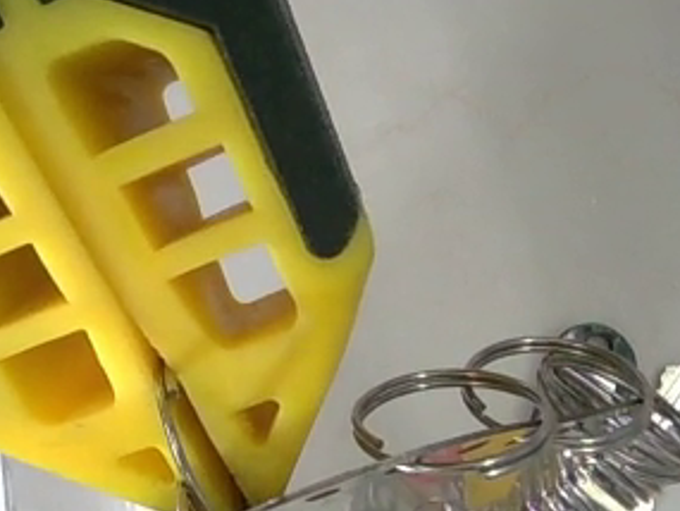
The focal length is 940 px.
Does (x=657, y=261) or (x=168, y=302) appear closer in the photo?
(x=168, y=302)

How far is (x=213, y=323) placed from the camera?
0.319 ft

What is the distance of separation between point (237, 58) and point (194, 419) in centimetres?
4.0

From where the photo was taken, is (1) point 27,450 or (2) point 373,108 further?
(2) point 373,108

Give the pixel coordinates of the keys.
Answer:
(564, 462)

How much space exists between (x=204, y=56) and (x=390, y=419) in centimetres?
20.2

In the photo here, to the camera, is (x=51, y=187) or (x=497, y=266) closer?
(x=51, y=187)

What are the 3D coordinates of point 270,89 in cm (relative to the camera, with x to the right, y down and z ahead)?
(-0.6, -1.5, 8.4)

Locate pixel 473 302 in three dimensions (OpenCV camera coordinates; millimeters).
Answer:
(37, 13, 277)

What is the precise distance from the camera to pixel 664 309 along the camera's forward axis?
267mm

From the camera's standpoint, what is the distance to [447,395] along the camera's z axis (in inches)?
10.66

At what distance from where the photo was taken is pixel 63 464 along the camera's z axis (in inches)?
3.94

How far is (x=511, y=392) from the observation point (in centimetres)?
25.6

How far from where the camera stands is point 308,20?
312mm

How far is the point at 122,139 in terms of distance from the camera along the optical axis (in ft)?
0.291

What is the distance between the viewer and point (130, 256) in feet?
0.294

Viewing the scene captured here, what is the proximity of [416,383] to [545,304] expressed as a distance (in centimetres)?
4.2

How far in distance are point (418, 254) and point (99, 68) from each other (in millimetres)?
204
